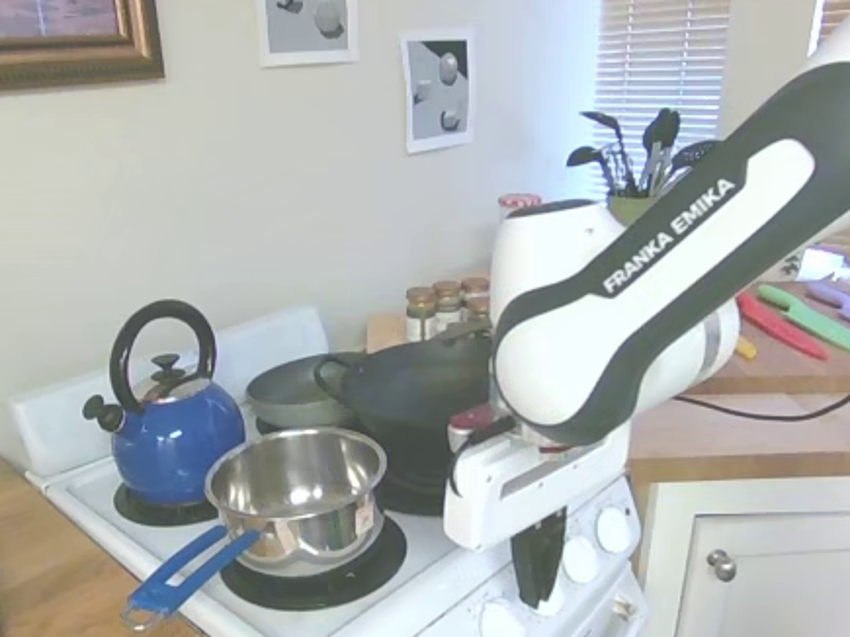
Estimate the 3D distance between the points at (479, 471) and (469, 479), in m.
0.010
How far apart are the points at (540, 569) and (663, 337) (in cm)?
31.5
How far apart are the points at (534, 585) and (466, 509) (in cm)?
14.0
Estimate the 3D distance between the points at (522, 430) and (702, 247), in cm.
23.9
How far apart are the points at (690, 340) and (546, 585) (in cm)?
29.2
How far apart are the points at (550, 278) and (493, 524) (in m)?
0.192
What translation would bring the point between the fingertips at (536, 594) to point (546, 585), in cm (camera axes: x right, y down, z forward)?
0.6, -1.2, -1.1
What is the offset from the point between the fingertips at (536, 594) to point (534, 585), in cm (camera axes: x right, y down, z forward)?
-0.7, -1.4, -1.9
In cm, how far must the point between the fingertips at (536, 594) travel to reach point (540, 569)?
4.0
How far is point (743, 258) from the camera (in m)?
0.367
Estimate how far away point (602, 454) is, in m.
0.659
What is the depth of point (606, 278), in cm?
41.6
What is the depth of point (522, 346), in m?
0.456
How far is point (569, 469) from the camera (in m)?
0.634
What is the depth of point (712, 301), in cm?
38.5
